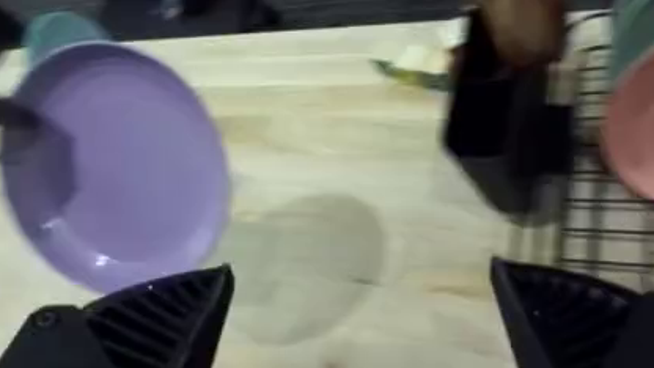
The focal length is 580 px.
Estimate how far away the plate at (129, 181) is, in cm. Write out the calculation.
Real span ≈ 16.6 cm
Edge pixels: (47, 260), (165, 64)
Span in pixels = √((165 − 47)² + (260 − 64)²) = 229 px
Distance from the camera = focal length × real span ÷ span in pixels = 580 × 16.6 ÷ 229 = 42.0 cm
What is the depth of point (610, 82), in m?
0.44
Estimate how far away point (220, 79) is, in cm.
75.8
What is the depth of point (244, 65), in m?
0.75
